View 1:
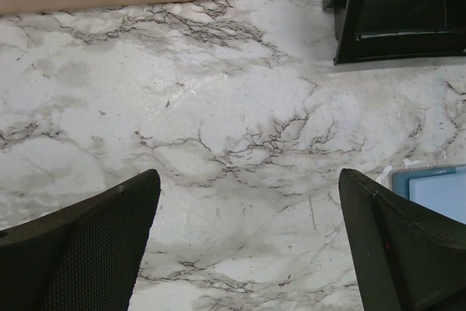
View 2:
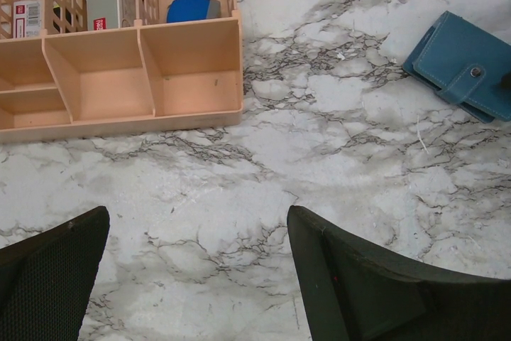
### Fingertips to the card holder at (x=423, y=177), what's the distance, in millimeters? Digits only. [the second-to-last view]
201

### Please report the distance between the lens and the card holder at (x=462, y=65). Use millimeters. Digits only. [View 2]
297

